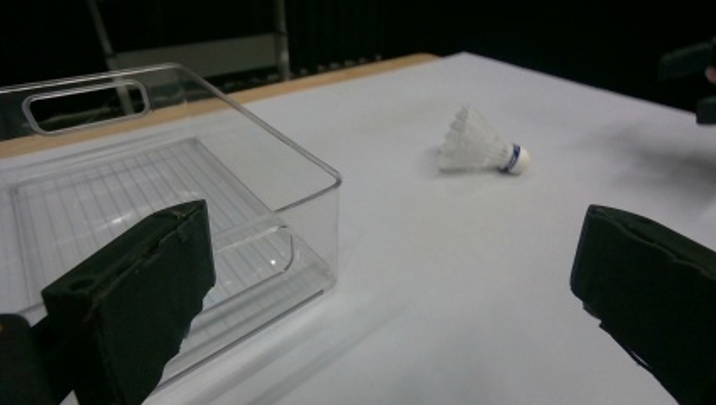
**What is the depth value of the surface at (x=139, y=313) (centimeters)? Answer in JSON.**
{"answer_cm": 6.4}

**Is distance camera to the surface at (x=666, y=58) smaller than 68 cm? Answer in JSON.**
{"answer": true}

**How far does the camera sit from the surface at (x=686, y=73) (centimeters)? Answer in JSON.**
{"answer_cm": 35.7}

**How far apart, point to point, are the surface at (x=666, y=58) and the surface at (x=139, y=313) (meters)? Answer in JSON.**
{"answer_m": 0.479}

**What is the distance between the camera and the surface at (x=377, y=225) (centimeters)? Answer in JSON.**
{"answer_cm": 28.2}

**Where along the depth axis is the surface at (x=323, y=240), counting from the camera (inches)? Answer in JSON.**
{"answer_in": 7.9}

